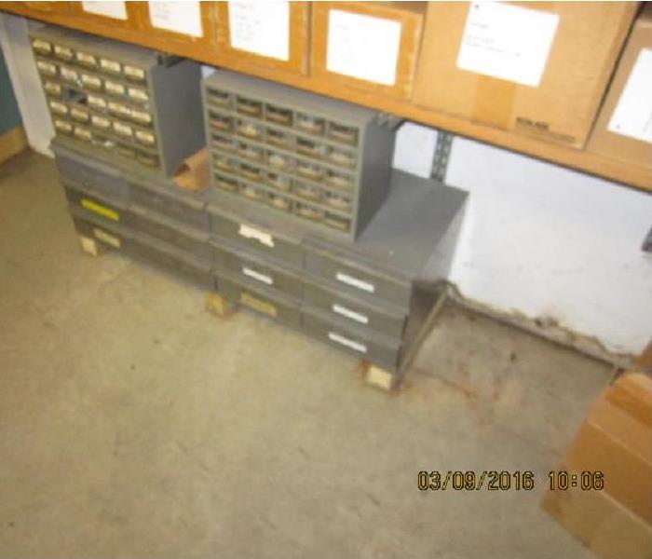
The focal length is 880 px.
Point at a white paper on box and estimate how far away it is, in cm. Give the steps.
Position in the image: (362, 47)
Edge pixels: (328, 26), (396, 66)
Span in pixels = sqrt((396 - 328)^2 + (66 - 26)^2) = 79 px
Physical span ≈ 28.0 cm
Distance = focal length * physical span / span in pixels = 880 * 28.0 / 79 = 311.9 cm
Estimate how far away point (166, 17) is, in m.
3.381
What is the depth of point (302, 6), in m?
3.125
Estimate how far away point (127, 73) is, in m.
3.656
